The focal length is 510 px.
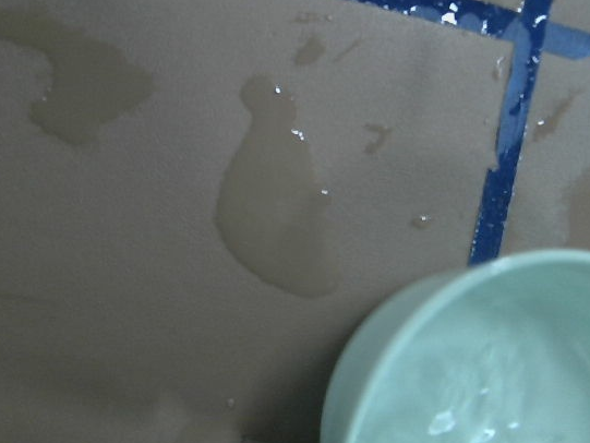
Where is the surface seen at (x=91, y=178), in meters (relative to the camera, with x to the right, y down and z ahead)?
(-0.059, -0.012, 0.146)

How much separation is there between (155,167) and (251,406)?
7.9cm

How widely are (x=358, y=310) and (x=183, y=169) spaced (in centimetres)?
7.0

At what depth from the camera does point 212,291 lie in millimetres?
154

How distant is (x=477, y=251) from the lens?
0.17 metres

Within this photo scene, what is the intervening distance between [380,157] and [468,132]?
0.03 metres

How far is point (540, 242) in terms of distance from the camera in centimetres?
16.9

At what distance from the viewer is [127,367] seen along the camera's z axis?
0.15 meters

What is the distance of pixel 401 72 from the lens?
15.7cm

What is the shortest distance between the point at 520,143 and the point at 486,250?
36 mm

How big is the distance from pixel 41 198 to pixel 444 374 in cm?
13.4

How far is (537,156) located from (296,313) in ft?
0.31

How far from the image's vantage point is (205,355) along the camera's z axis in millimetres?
155

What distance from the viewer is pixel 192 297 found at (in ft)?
0.50

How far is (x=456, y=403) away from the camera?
0.546 feet

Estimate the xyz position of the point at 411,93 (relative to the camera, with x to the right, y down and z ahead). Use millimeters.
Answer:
(36, -40, 158)

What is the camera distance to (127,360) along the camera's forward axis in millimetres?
152

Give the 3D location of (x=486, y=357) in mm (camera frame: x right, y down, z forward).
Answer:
(62, 44, 166)
